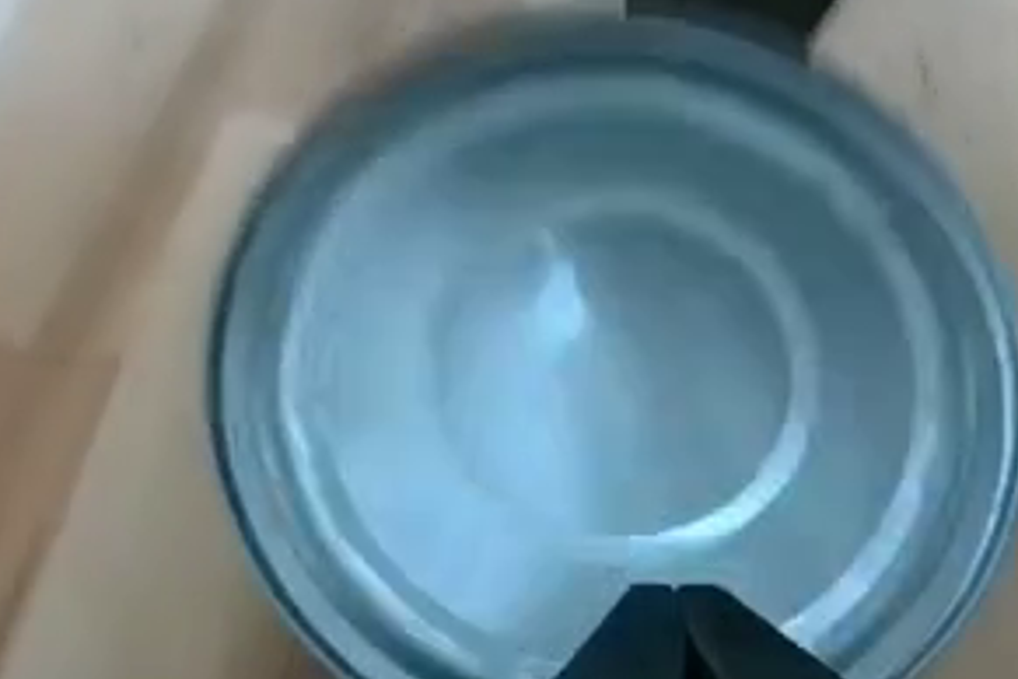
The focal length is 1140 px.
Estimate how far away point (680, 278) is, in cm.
12.1
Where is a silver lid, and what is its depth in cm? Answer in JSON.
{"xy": [617, 309], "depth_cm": 12.1}
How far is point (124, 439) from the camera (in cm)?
14.2
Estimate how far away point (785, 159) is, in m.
0.12
